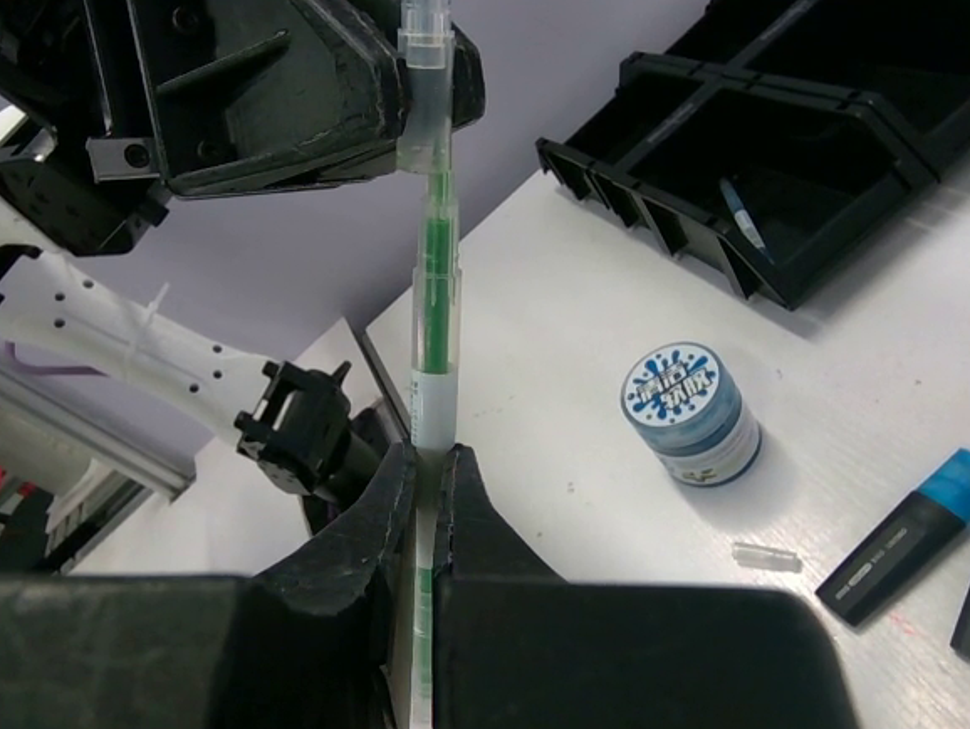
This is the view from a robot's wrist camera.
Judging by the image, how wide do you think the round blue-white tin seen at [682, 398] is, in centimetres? Something like 5.9 cm.
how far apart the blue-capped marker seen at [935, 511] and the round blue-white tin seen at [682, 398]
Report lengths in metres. roughly 0.132 m
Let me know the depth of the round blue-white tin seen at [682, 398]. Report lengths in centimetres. Estimated at 37.8 cm.
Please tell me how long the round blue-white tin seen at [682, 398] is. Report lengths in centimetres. Somewhere around 9.1 cm.
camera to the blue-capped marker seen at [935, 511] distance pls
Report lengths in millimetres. I'd say 317 mm.
